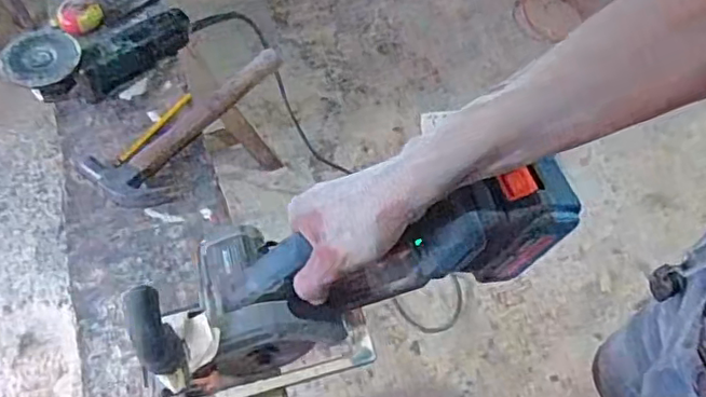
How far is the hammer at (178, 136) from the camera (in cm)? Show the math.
Edge pixels: (83, 175), (280, 57)
Actual span parallel to the image plane ≈ 32.6 cm
Span in pixels = √((280 − 83)² + (175 − 57)²) = 230 px
Focal length ≈ 600 px
Distance = focal length × actual span ÷ span in pixels = 600 × 32.6 ÷ 230 = 85.0 cm
